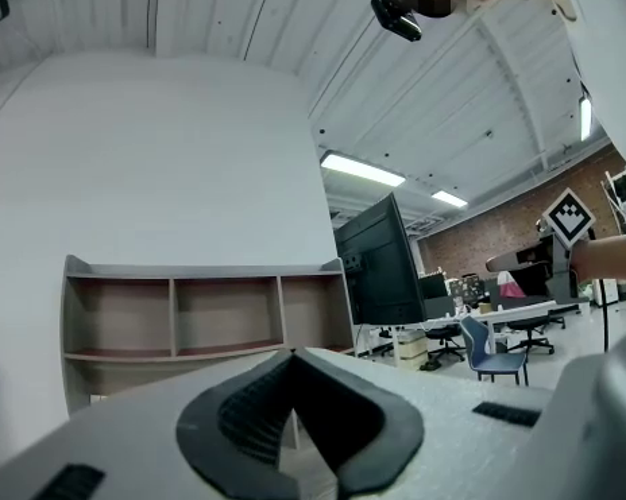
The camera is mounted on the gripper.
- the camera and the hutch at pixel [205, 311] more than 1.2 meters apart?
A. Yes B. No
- B
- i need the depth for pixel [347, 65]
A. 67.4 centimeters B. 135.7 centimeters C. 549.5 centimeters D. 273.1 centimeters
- B
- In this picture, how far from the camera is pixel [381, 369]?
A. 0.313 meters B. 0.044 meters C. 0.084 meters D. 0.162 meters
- C
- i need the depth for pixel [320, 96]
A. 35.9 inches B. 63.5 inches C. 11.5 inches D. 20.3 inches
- B
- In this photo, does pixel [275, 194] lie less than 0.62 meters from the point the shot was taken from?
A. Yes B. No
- B
